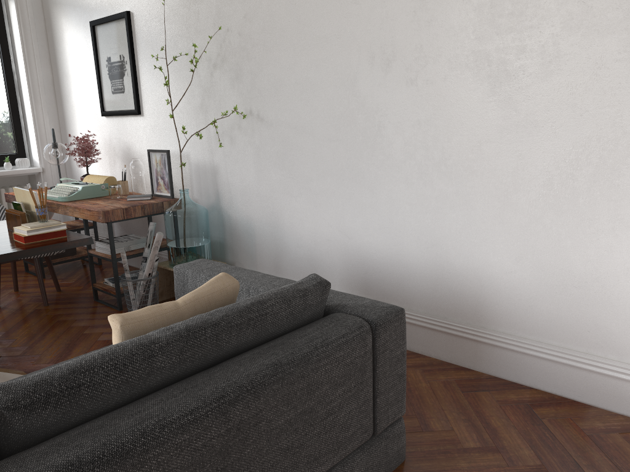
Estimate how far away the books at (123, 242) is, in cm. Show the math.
Endpoints: (95, 247), (146, 239)
True span ≈ 38.6 cm
Apparent span = √((146 - 95)² + (247 - 239)²) = 52 px
Focal length ≈ 550 px
Depth = focal length · true span / apparent span = 550 · 38.6 / 52 = 408.3 cm
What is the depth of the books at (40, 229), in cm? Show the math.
Endpoints: (13, 232), (65, 223)
True span ≈ 27.9 cm
Apparent span = √((65 - 13)² + (232 - 223)²) = 53 px
Depth = focal length · true span / apparent span = 550 · 27.9 / 53 = 289.5 cm
